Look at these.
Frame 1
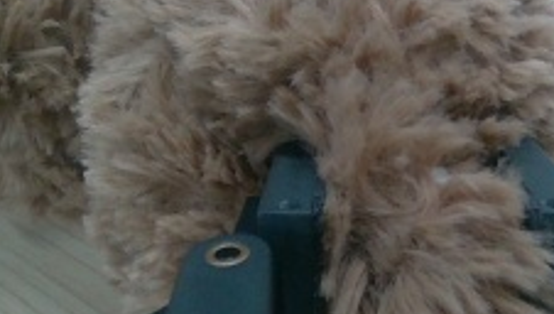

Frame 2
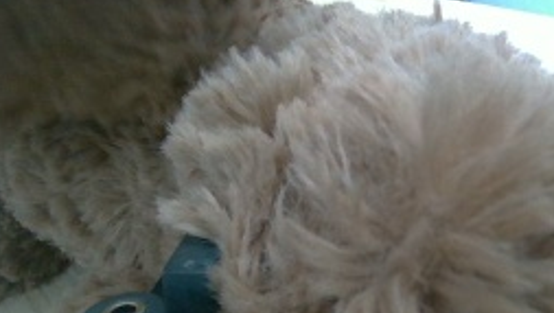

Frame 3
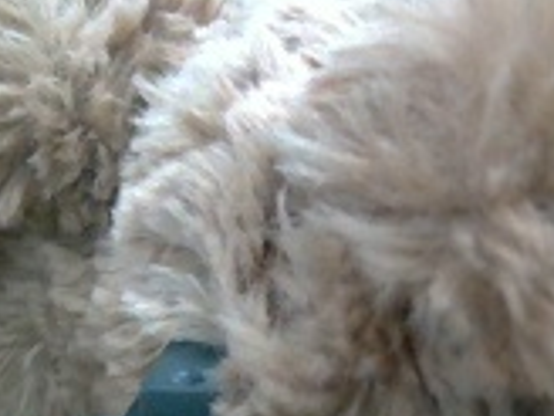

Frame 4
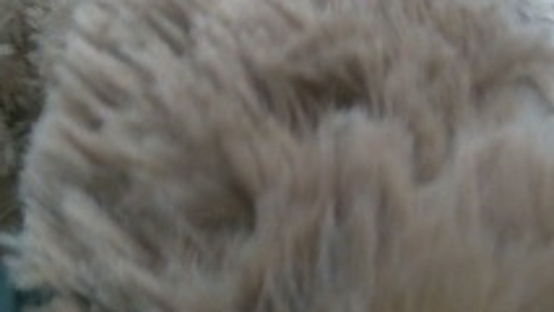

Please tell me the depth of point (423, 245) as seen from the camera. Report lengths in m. 0.064
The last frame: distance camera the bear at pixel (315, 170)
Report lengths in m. 0.068
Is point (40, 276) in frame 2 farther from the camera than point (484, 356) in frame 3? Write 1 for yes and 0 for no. 1
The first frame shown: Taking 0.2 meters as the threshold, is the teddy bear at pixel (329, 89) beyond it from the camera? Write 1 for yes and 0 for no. 0
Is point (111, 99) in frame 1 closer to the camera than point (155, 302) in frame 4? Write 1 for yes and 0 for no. 0
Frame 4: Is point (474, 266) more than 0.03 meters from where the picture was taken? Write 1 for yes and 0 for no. 1
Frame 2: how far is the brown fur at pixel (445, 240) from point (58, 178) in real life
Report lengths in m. 0.121
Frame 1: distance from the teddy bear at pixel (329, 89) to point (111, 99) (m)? 0.040
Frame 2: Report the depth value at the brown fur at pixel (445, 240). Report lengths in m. 0.061
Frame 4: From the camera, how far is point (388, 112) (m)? 0.071
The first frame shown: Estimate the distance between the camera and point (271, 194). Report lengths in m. 0.077
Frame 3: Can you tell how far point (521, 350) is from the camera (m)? 0.063
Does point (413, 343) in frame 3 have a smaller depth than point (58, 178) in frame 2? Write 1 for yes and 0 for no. 1
